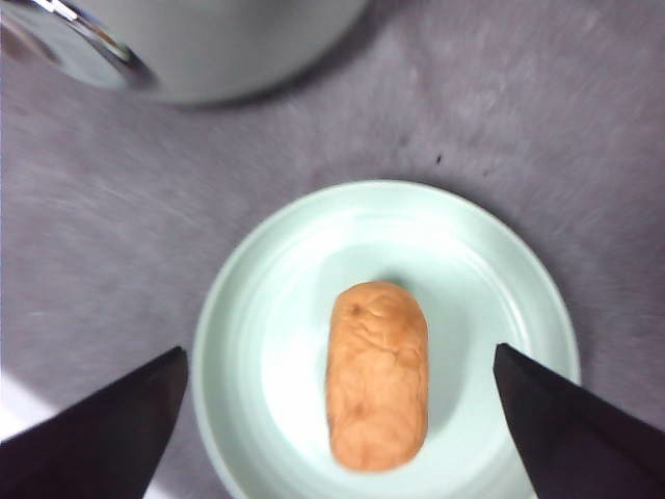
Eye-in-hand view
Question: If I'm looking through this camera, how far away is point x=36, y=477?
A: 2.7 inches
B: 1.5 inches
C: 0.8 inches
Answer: A

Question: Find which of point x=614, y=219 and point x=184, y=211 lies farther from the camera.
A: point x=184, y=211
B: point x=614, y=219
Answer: A

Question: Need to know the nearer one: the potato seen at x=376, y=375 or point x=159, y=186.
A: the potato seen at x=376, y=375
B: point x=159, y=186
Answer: A

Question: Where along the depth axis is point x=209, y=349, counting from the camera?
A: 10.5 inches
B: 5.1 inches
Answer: A

